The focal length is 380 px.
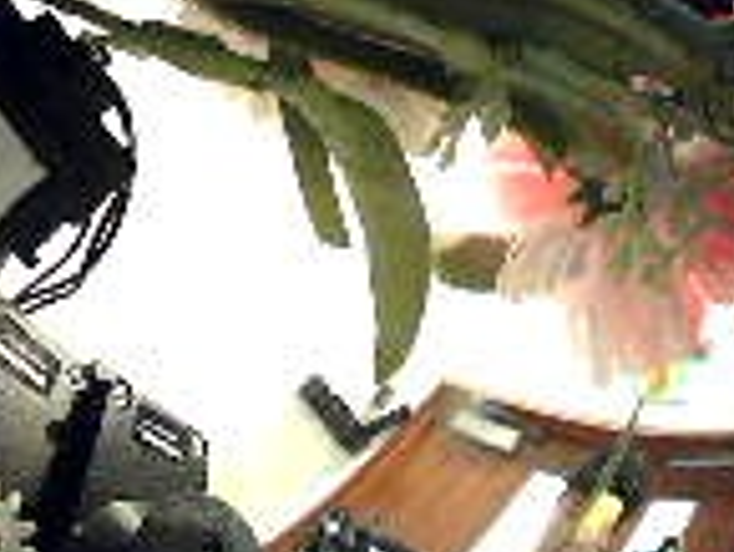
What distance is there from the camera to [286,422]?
1.50 metres

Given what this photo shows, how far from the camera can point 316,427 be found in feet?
5.22

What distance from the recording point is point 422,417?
5.897ft

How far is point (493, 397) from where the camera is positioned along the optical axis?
159.8 centimetres
